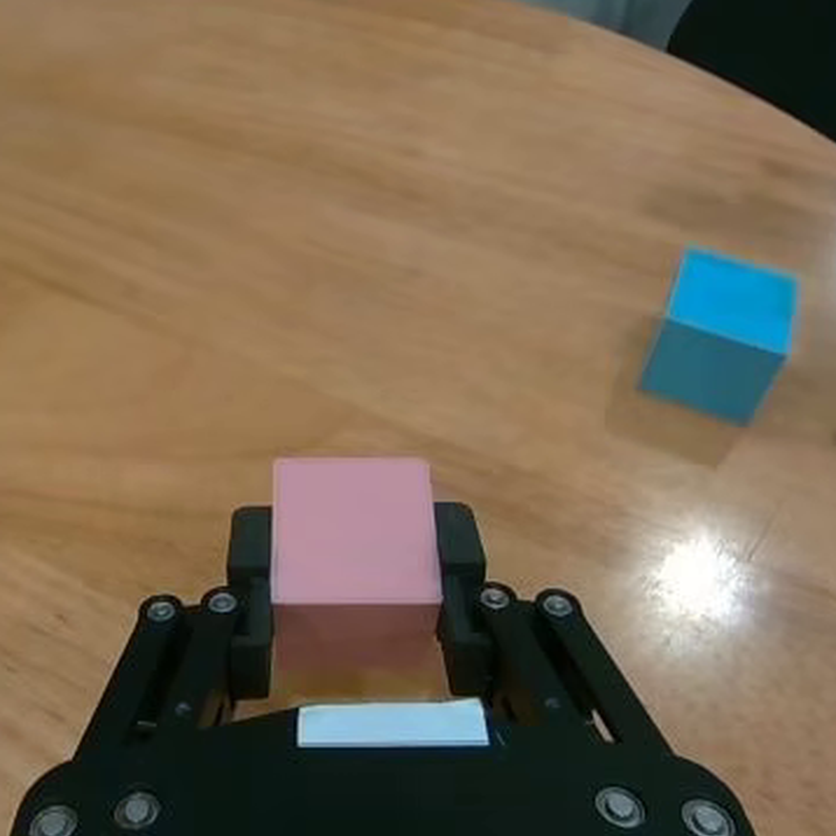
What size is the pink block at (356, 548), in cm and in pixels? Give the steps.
Actual span ≈ 3.7 cm
Opposite edges: (356, 458), (356, 664)
Span in the image = 664 - 458 = 206 px
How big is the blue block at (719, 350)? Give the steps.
Actual span ≈ 4.1 cm
Opposite edges: (700, 408), (749, 265)
Span in the image = √((749 - 700)² + (408 - 265)²) = 151 px
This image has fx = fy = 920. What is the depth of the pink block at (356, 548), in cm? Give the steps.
Distance = focal length × actual span / span in the image = 920 × 3.7 / 206 = 16.5 cm
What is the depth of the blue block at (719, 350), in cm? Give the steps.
Distance = focal length × actual span / span in the image = 920 × 4.1 / 151 = 25.0 cm
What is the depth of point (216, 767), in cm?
10.1
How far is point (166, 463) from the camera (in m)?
0.24
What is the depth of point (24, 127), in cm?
34.2
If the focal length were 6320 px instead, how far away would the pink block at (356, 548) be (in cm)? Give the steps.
Distance = focal length × actual span / span in the image = 6320 × 3.7 / 206 = 113.5 cm
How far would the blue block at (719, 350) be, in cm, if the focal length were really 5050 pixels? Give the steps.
Distance = focal length × actual span / span in the image = 5050 × 4.1 / 151 = 137.1 cm
